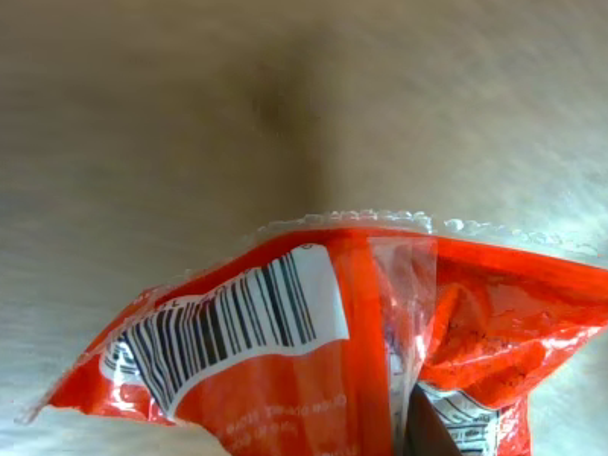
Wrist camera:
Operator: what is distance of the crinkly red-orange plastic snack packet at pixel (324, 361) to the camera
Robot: approx. 75 millimeters
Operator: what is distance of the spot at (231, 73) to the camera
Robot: approx. 124 millimeters
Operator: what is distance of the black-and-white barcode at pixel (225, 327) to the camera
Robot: approx. 79 millimeters
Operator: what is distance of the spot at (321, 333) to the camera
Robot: approx. 76 millimeters
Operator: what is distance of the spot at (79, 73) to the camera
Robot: approx. 121 millimeters
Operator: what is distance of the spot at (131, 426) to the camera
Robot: approx. 152 millimeters
